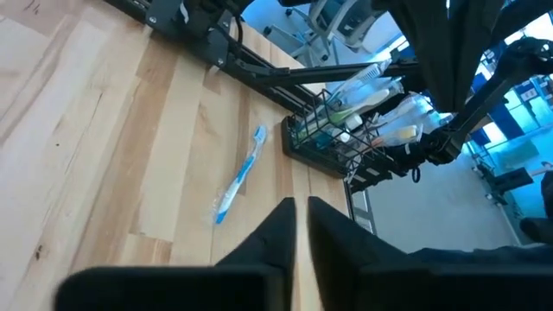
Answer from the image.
Q1. depth of point (295,54) relative to point (301,115), how much more
A1. 78.3 in

Q2. How far would I have to move to get from point (295,54) to point (480,223) in a straight line?
A2. 146.4 in

Q3. Tell me which of point (330,238) and point (185,262) sits nearer to the lens.
A3. Point (330,238)

